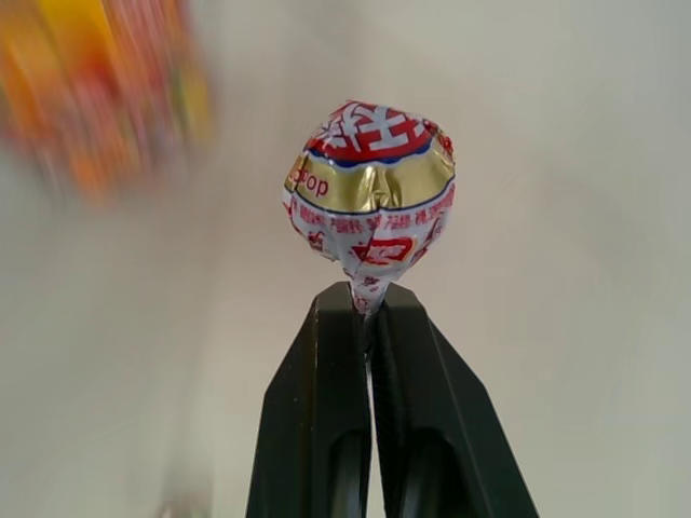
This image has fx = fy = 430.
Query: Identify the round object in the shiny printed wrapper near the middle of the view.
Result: It is a wrapped lollipop.
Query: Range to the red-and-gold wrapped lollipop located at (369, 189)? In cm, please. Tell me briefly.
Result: Somewhere near 7.1 cm.
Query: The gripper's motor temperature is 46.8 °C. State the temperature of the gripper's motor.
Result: The gripper's motor is at 46.8 °C.
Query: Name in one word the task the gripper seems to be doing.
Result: Grasping
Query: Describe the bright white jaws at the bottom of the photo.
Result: The jaws at the bottom of the photo are black, not white.
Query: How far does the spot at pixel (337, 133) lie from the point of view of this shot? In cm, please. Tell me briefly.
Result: Maybe 7.7 cm.
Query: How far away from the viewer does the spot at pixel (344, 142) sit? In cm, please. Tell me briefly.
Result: The camera is 7.5 cm from the spot at pixel (344, 142).
